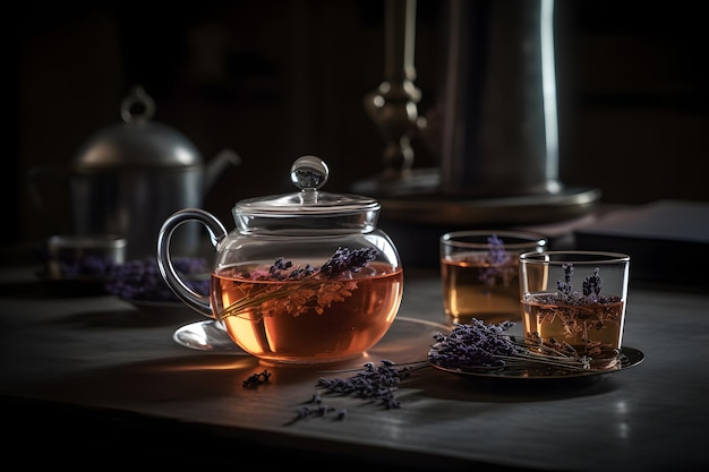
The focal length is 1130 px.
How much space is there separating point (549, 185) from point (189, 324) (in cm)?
61

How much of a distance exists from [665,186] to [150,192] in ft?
3.88

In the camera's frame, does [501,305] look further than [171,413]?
Yes

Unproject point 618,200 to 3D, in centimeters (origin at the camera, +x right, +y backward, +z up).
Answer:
(55, -236, 7)

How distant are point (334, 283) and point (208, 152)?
1.83 m

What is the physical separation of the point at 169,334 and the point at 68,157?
159 cm

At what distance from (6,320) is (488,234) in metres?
0.48

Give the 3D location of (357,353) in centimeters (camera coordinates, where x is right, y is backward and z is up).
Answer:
(0, -90, -9)

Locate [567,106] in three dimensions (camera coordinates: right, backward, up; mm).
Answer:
(445, -2352, 269)

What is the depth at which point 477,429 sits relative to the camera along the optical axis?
708 millimetres

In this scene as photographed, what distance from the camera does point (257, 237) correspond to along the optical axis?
0.88 metres

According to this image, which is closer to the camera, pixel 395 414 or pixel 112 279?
pixel 395 414

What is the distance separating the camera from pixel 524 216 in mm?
1431

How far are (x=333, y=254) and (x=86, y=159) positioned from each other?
777 millimetres

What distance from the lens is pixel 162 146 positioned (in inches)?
61.4

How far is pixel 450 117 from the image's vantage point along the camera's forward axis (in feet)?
4.85

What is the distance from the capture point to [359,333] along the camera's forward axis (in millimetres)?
862

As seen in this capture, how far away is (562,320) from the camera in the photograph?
0.85 metres

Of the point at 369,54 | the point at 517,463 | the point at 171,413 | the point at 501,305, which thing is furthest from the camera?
the point at 369,54

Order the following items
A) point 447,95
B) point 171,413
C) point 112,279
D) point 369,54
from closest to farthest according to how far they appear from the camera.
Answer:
point 171,413, point 112,279, point 447,95, point 369,54

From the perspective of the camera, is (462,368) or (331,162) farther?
(331,162)

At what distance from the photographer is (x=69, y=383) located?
0.85 metres

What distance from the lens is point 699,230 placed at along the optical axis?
53.1 inches
